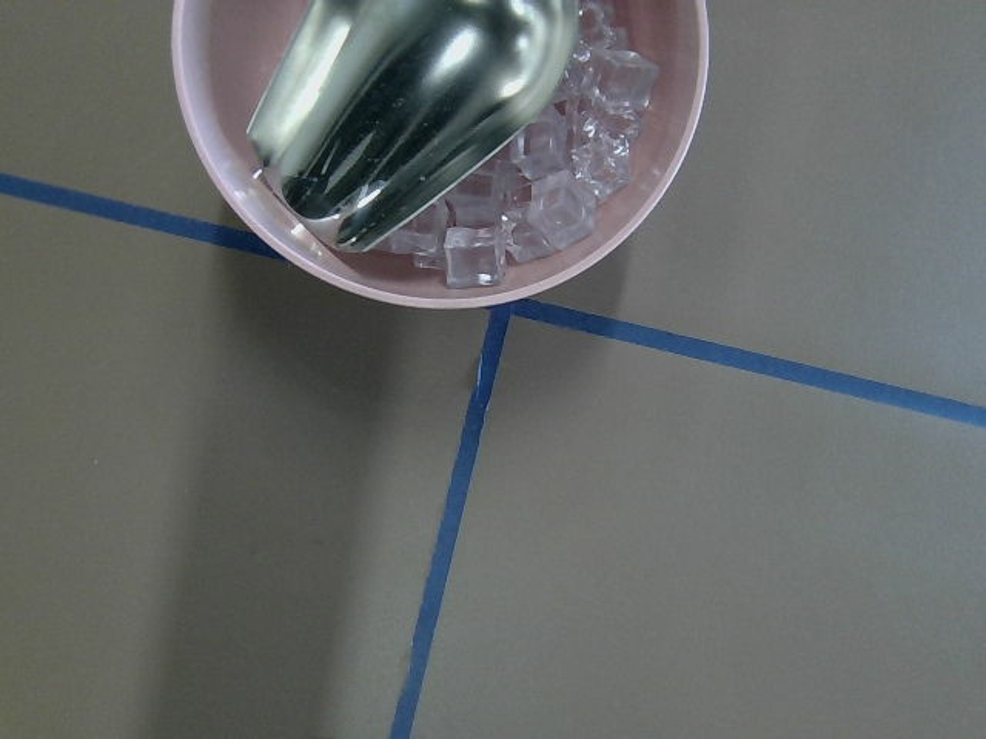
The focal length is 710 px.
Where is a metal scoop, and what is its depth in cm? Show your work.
Position in the image: (416, 93)
Edges: (248, 125), (524, 125)
Size in pixels = 524 - 248 = 276 px
Actual size ≈ 11.2 cm
Distance from the camera = focal length · actual size / size in pixels = 710 · 11.2 / 276 = 28.8 cm
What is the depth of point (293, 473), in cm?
35.8
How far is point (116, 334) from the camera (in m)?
0.355
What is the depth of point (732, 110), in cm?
36.6
